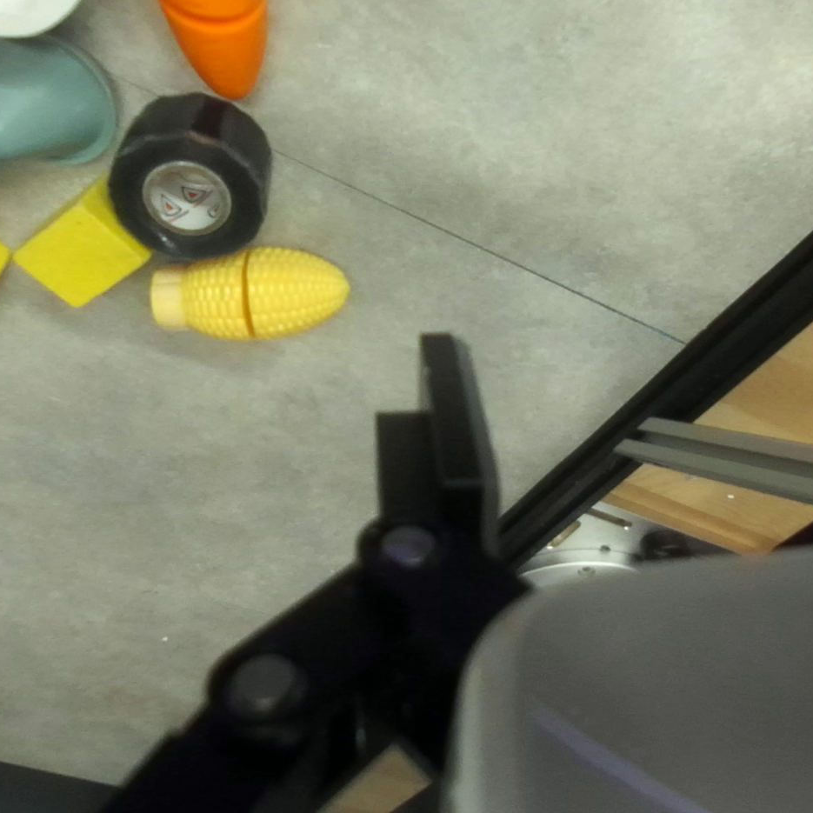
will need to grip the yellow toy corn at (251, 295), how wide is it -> 3.6 centimeters
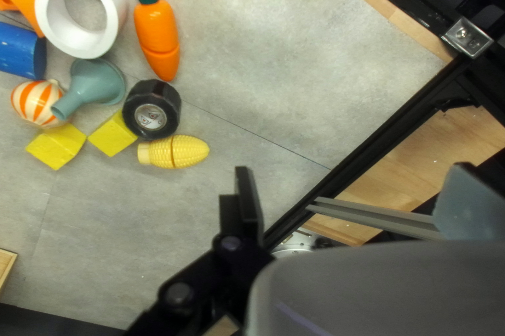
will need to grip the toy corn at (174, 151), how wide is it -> 3.6 centimeters
